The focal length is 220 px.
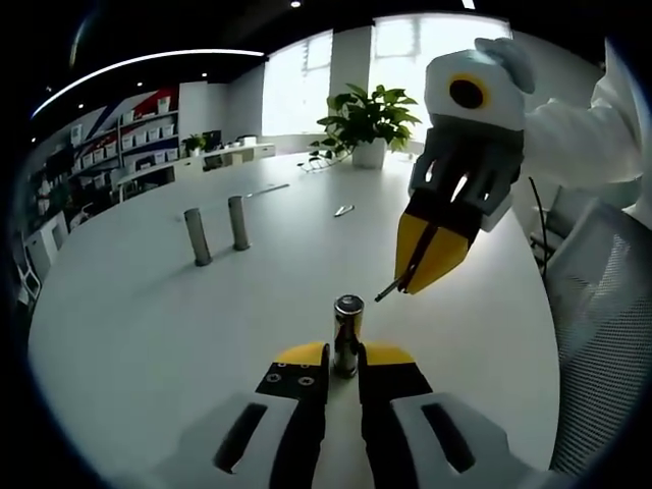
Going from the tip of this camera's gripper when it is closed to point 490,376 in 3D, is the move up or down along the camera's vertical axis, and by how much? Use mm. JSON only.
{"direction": "down", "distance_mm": 38}

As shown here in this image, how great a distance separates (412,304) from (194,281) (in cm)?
22.4

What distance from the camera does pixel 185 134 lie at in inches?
132.62

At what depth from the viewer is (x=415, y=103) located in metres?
0.639

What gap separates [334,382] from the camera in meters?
0.120

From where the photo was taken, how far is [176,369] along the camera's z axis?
0.348 feet

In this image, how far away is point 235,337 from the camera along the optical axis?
14.3 centimetres

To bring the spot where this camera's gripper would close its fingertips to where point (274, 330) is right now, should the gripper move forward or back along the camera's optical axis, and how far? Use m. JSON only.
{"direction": "forward", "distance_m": 0.039}

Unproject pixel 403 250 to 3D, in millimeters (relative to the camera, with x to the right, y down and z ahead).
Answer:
(41, 1, 134)

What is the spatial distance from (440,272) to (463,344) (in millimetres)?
80

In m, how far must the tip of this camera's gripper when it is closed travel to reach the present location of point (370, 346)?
0.022

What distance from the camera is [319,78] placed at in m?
2.494

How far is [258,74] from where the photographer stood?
3.071 metres

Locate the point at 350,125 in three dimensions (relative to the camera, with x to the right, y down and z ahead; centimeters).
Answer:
(4.2, -45.5, 70.6)

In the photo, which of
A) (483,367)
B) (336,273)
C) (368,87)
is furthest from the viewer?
(368,87)

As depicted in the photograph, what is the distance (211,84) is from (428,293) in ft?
19.524

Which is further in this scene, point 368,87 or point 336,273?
point 368,87

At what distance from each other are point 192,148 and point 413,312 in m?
3.328

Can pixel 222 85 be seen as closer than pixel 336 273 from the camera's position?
No

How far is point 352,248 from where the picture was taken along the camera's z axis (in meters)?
0.267

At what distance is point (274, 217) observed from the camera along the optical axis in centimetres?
34.4

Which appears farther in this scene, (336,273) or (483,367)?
(336,273)

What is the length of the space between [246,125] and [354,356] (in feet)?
16.445

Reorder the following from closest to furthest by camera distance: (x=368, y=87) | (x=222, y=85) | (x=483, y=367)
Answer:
(x=483, y=367) → (x=368, y=87) → (x=222, y=85)

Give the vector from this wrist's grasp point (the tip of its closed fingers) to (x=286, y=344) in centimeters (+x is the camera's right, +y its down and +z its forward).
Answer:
(-4.2, 1.2, 2.8)

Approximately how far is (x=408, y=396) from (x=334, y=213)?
328 mm

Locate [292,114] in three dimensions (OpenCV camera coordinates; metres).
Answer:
(-0.785, -2.253, 3.058)
